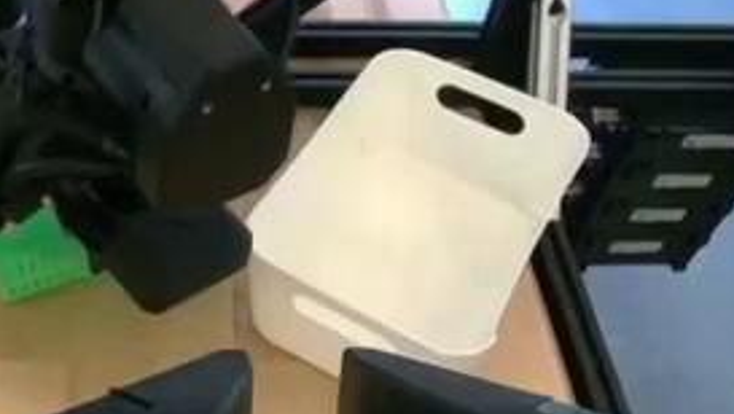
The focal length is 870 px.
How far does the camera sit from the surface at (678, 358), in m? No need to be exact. 1.66 meters
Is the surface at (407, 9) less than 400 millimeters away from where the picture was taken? no
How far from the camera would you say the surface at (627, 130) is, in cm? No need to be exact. 79 centimeters
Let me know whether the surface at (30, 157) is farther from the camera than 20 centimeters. yes
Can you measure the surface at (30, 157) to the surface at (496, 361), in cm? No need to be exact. 32 centimeters
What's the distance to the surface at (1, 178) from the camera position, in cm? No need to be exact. 38 centimeters
